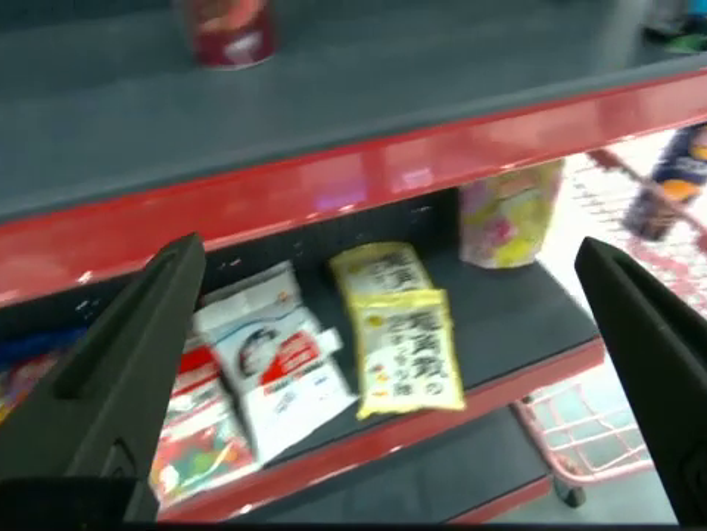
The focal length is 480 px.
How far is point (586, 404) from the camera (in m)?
1.164
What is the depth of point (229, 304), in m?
0.650
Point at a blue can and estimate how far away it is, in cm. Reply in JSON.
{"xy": [700, 146], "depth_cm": 59.3}
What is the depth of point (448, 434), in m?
0.997
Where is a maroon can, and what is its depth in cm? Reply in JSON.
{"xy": [231, 36], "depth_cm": 34.9}
